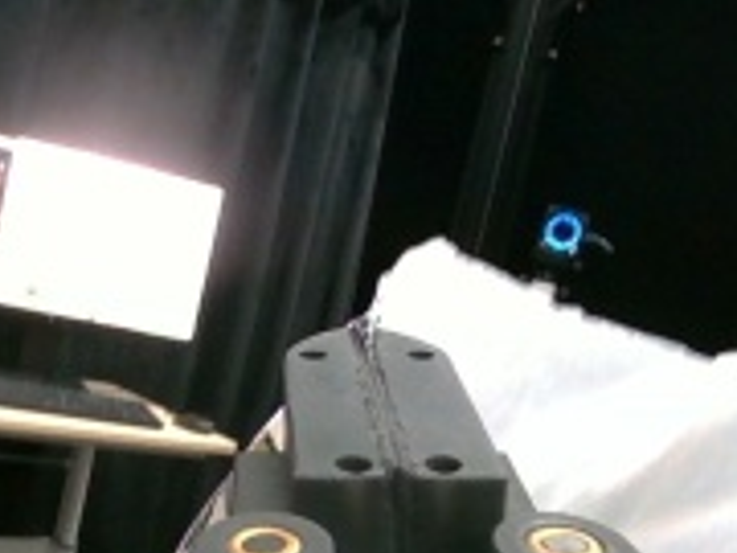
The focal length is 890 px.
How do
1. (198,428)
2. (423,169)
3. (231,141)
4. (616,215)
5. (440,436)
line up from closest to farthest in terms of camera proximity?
(440,436), (616,215), (423,169), (198,428), (231,141)

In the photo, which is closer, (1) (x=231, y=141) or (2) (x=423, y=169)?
(2) (x=423, y=169)

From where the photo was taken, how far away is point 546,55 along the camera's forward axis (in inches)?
62.13

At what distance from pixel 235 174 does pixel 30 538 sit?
1.046 meters

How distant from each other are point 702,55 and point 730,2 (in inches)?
3.01

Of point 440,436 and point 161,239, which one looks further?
point 161,239

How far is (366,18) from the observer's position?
8.434ft

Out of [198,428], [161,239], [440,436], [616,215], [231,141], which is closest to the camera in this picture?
[440,436]

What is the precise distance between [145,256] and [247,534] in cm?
182.7

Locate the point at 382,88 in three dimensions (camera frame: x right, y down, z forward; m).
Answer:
(0.030, -0.528, 2.598)

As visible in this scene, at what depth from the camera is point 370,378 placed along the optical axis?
108mm

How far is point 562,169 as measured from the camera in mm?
1534

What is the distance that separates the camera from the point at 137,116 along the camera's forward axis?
2156mm

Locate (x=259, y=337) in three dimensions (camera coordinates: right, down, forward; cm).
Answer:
(-30.3, 17.0, 242.2)

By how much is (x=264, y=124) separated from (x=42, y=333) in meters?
0.815

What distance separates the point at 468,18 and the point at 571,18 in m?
0.170

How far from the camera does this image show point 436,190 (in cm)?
156.2

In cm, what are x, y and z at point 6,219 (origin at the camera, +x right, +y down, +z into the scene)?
(-72.4, -11.5, 172.2)

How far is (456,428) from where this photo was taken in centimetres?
9.1

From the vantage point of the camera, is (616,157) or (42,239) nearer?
(616,157)

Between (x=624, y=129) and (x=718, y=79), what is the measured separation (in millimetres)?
156

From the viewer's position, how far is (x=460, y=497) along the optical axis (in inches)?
3.18

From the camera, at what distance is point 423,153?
1.537 m
